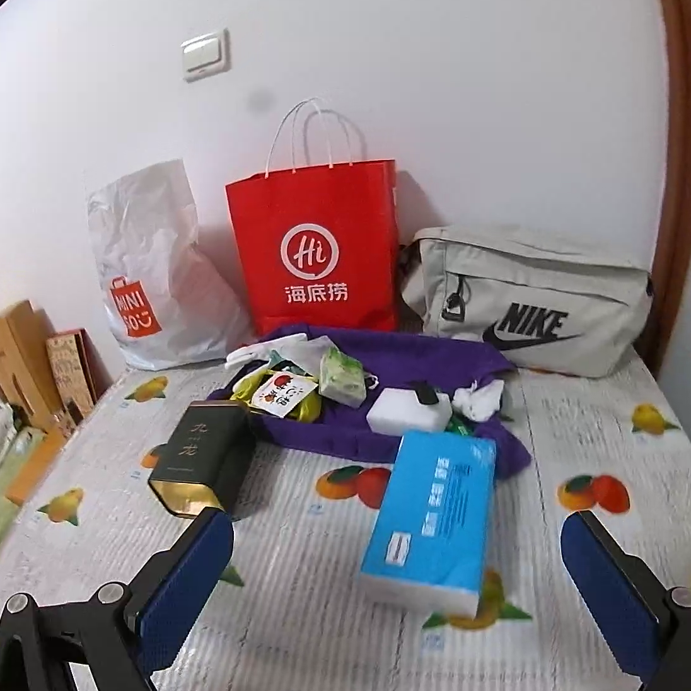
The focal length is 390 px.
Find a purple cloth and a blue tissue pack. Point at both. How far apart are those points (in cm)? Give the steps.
Purple cloth: at (401, 359), depth ≈ 55.5 cm
Blue tissue pack: at (422, 561), depth ≈ 26.0 cm
Difference across the image ≈ 17.3 cm
Depth difference = 55.5 - 26.0 = 29.5 cm
Straight-line distance = sqrt(difference across the image^2 + depth difference^2) = sqrt(17.3^2 + 29.5^2) = 34.2 cm
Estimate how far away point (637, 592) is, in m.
0.066
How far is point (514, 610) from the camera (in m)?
0.274
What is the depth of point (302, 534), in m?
0.345
